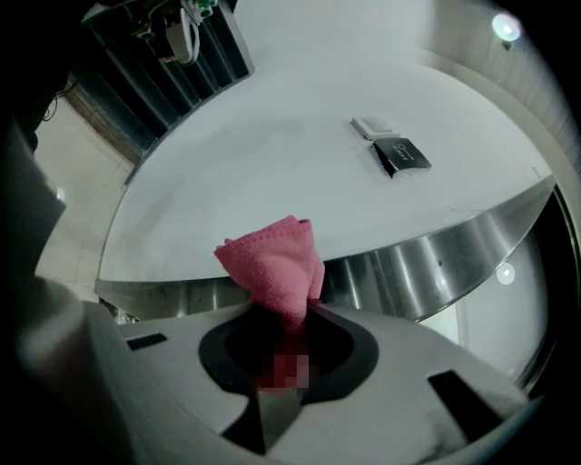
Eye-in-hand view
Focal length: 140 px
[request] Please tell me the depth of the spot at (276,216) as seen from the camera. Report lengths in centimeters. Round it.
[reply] 18
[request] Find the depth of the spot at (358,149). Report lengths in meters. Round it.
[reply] 0.21
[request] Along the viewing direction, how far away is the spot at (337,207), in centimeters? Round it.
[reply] 17
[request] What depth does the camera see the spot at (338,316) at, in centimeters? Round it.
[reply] 7
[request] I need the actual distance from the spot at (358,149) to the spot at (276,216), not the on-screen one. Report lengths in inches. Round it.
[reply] 7
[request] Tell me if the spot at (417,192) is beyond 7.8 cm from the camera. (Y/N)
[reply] Y.
